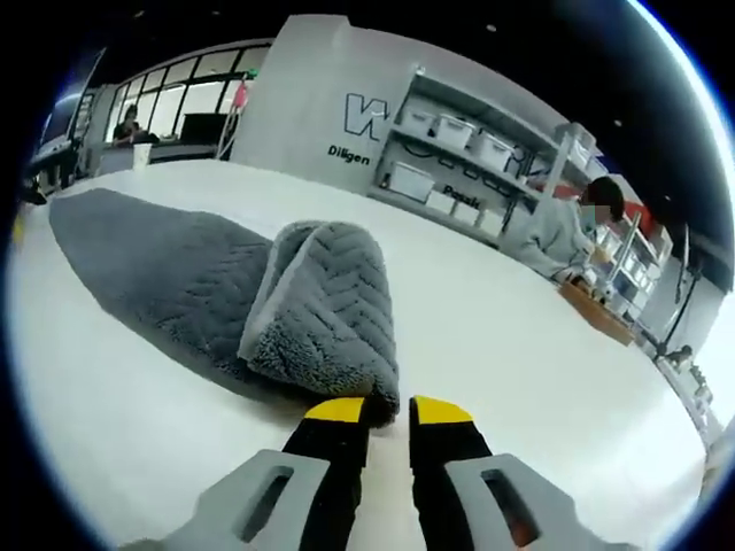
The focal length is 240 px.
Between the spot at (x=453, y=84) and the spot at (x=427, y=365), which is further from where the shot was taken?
The spot at (x=453, y=84).
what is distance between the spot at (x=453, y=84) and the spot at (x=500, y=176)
0.89 m.
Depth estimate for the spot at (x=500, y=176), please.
1.71 m.
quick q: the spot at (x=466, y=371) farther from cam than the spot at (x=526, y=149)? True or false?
False.
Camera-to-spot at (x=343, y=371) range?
0.11 m.
